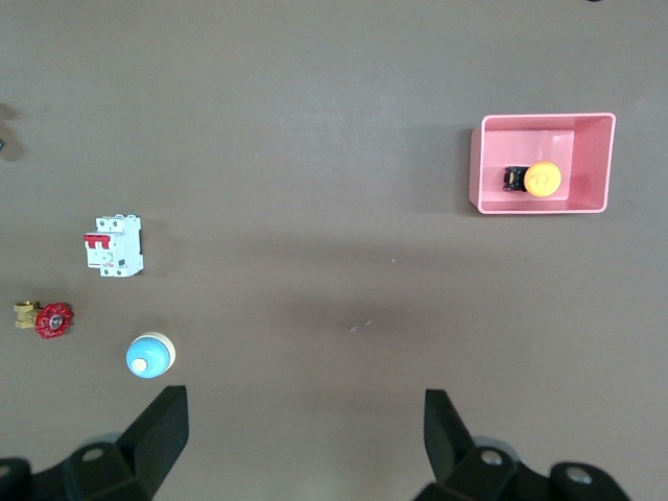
Question: How much jaw opening does the yellow button require? No need to be exact.
Answer: The yellow button is roughly 4cm across.

Question: Estimate the camera's range to the yellow button. No need to be exact.
Answer: The distance from the camera to the yellow button is 44cm.

